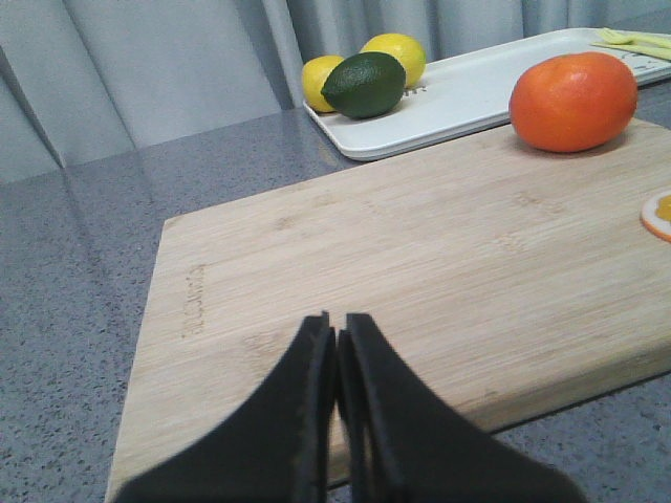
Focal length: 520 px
Input: Quick one: fingertip distance to the glossy red-orange orange at (571, 102)?
Output: ~9.8 in.
